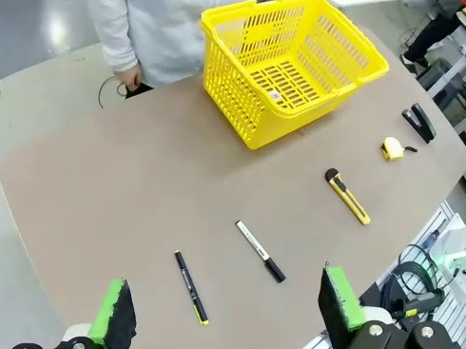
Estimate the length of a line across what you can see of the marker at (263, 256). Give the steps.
Actual size ≈ 13.7 cm
Edge pixels: (237, 222), (282, 281)
Apparent size = sqrt((282 - 237)^2 + (281 - 222)^2) = 74 px
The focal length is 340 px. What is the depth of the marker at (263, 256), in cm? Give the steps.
Distance = focal length * actual size / apparent size = 340 * 13.7 / 74 = 62.9 cm
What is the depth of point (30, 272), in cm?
128.4
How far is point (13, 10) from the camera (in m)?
1.974
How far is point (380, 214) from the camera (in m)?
0.701
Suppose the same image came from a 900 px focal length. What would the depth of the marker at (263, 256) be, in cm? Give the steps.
Distance = focal length * actual size / apparent size = 900 * 13.7 / 74 = 166.6 cm
